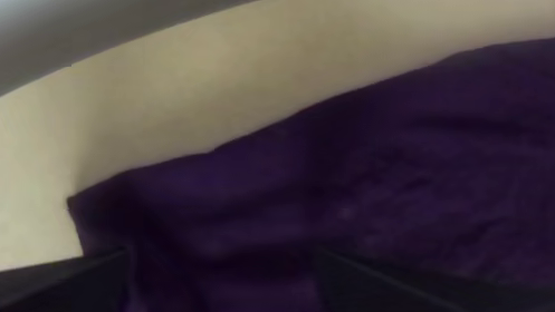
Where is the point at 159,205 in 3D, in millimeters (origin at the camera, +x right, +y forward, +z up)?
(-40, 127, -17)

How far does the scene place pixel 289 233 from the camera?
136mm

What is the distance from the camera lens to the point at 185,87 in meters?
0.149

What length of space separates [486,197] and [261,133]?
11.2cm

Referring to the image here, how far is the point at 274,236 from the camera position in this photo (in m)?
0.134

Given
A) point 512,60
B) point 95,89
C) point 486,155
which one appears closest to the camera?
point 95,89

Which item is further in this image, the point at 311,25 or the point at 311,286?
the point at 311,25

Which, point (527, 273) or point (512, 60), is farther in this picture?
point (512, 60)

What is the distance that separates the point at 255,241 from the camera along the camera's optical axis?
0.131 meters

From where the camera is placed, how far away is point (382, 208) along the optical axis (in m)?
0.148

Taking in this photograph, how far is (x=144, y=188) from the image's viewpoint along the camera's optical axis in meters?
0.127

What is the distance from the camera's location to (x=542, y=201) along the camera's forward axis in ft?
0.576

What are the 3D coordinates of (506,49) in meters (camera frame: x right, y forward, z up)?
(0.149, 0.209, 0.067)

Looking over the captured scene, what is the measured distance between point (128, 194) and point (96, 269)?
0.166ft

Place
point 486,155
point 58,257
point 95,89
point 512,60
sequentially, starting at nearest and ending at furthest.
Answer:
point 58,257 → point 95,89 → point 486,155 → point 512,60

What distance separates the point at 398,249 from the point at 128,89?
124 millimetres

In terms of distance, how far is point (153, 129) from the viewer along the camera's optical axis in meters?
0.138

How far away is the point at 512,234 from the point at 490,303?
138 mm

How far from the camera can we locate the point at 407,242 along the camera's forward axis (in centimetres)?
14.7

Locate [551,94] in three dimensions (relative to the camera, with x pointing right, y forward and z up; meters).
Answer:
(0.183, 0.205, 0.040)

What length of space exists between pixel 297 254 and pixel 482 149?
111 millimetres

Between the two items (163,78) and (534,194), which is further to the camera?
(534,194)

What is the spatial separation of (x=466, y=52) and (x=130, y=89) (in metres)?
0.183
